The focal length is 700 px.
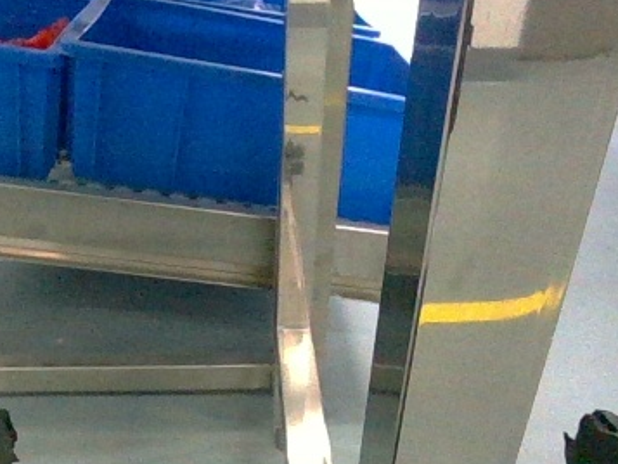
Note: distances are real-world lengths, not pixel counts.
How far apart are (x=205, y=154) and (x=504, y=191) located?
2.372 ft

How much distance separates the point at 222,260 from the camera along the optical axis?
2.904ft

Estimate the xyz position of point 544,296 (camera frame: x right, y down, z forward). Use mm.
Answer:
(58, 17, 181)

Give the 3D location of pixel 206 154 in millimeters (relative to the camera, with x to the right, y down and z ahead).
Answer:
(-131, -97, 873)

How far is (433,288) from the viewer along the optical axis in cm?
18.6

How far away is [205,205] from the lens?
864 mm

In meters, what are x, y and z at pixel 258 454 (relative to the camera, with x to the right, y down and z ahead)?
(-0.065, 0.287, 0.871)

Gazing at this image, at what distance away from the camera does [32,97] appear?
2.619 ft

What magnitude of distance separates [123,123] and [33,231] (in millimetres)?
175

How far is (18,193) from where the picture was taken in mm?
802

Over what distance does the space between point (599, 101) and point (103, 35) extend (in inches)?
35.68

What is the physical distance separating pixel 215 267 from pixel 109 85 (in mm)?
261

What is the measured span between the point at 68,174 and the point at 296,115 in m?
0.34

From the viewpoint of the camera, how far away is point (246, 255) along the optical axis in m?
0.89

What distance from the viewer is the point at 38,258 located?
2.783 feet

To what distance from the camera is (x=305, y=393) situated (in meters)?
0.70

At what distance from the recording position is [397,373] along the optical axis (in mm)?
208
